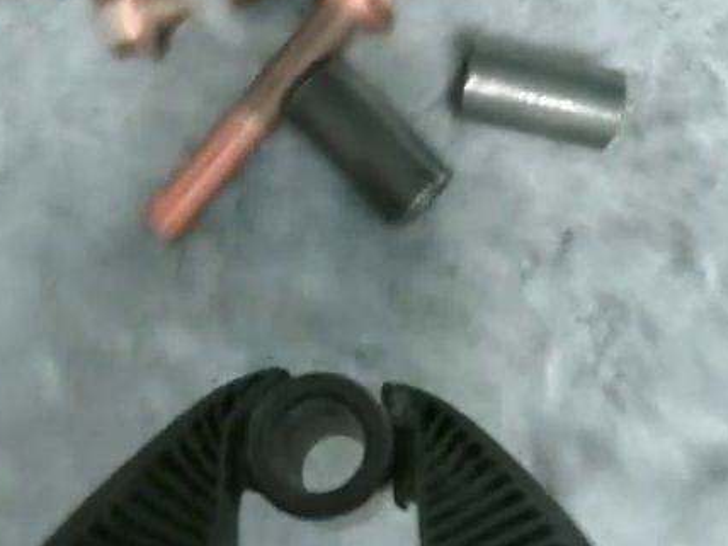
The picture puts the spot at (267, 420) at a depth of 11 centimeters.
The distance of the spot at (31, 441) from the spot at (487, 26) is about 13 centimeters.
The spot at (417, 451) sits 11 centimeters from the camera.
